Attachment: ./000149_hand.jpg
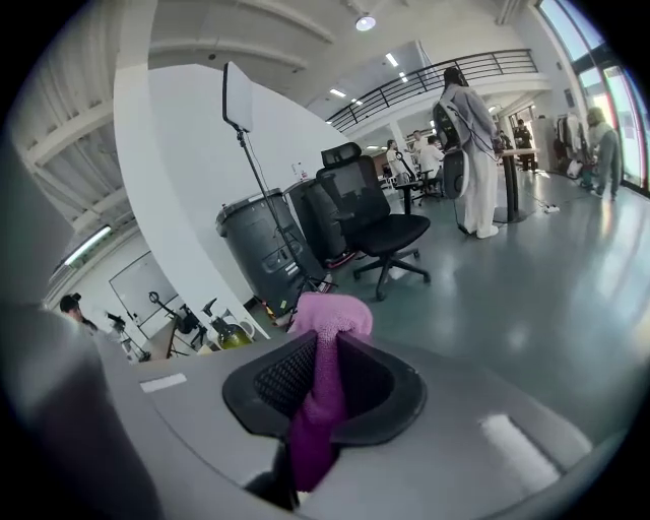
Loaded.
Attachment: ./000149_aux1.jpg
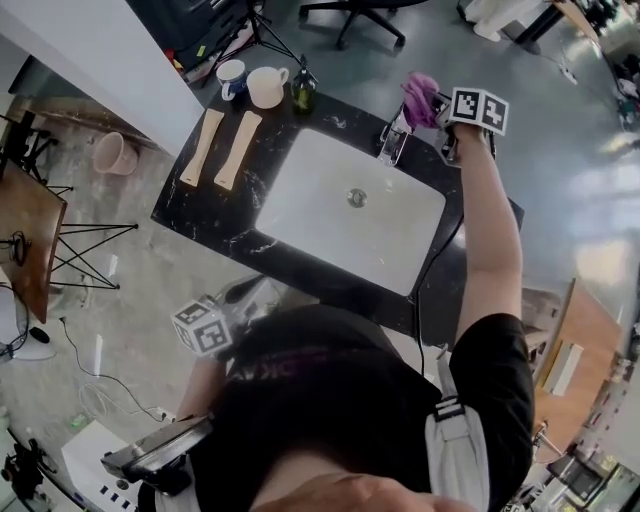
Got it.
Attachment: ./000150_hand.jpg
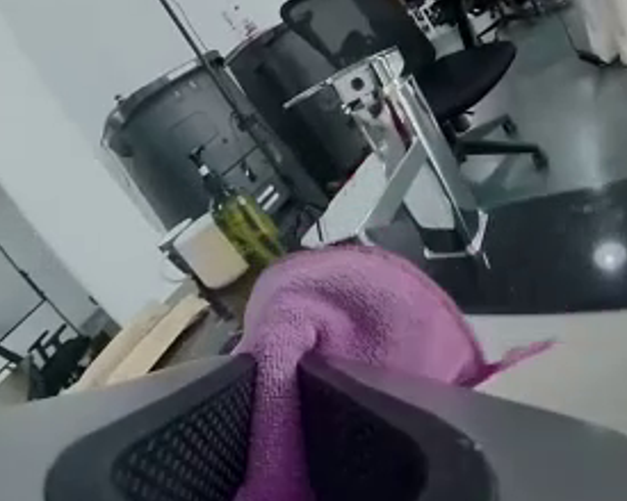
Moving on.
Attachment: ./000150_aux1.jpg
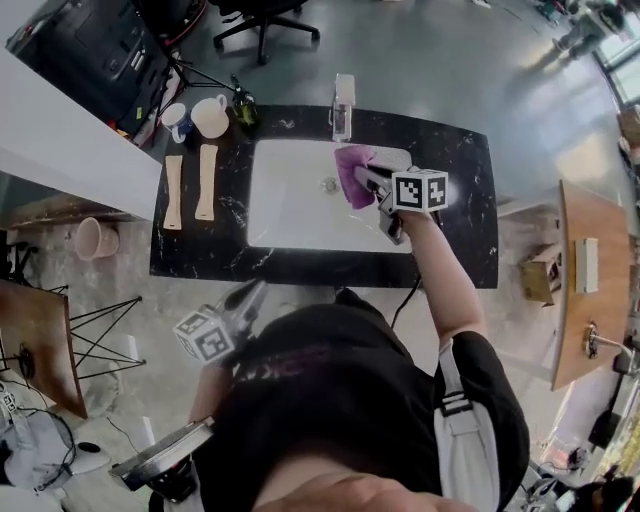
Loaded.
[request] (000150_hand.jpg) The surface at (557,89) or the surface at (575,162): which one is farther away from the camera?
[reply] the surface at (557,89)
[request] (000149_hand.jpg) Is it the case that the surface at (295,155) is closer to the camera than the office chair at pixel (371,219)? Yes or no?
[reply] no
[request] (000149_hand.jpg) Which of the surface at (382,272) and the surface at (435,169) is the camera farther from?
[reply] the surface at (435,169)
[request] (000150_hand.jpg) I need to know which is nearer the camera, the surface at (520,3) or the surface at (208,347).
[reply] the surface at (208,347)
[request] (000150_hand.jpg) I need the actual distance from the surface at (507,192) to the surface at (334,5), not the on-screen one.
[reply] roughly 100.4 centimetres
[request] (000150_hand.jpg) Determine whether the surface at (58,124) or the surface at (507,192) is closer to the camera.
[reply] the surface at (58,124)
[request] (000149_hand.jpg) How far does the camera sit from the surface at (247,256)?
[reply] roughly 104.1 centimetres
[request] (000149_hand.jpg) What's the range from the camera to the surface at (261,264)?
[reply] roughly 107.8 centimetres
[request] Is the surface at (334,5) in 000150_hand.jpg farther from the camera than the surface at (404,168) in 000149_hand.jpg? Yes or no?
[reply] no
